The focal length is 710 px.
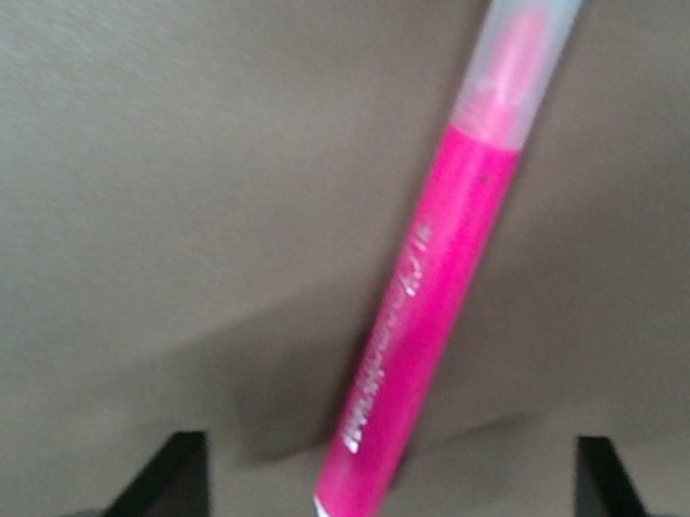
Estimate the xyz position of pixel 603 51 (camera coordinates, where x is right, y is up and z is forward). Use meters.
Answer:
(0.051, 0.041, 0.133)

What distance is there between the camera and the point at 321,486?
16.9 cm

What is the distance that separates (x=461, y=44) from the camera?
0.134 meters

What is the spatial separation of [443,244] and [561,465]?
0.070 m

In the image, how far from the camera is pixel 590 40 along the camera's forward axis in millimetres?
132

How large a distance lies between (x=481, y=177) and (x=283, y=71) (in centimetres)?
4.4

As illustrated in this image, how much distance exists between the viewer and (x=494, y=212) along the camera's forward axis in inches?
5.54

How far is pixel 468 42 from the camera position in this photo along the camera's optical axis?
0.439 ft

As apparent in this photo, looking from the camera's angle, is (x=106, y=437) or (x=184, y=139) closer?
(x=184, y=139)

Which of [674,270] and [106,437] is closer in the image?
[674,270]

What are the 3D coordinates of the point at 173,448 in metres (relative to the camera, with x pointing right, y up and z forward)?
(-0.034, -0.038, 0.152)

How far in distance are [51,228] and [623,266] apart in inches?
4.80

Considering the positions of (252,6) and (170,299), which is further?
(170,299)

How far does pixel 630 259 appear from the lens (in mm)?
149

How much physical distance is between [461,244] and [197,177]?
0.055 meters

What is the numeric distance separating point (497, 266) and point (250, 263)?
53 mm

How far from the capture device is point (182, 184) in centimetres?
14.9

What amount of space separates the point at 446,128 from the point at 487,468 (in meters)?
0.085

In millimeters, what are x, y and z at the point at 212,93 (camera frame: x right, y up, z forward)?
(-26, 33, 141)

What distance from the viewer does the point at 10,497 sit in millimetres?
182

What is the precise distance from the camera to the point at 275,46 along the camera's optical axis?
0.448 feet
